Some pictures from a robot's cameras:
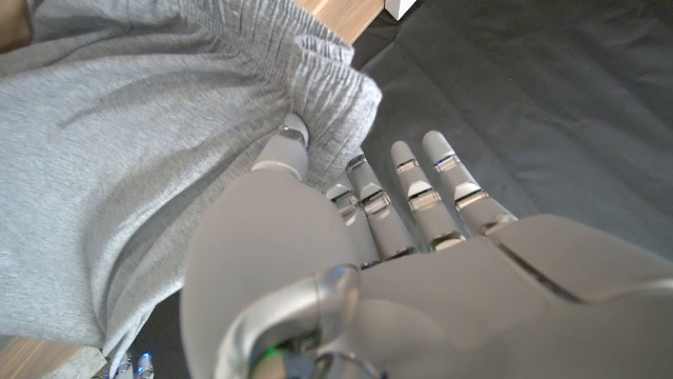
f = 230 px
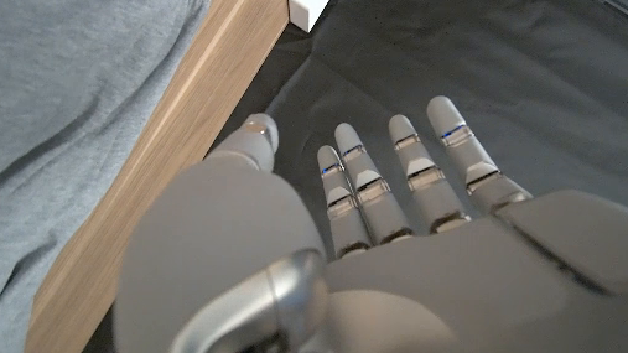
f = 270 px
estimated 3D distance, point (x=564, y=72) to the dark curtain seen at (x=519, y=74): 84 mm.
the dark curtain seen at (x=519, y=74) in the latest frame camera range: 515 mm.
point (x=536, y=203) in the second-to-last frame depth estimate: 471 mm.
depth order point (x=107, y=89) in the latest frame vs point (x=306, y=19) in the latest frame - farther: Point (x=306, y=19) in the latest frame.
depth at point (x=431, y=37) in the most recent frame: 530 mm.
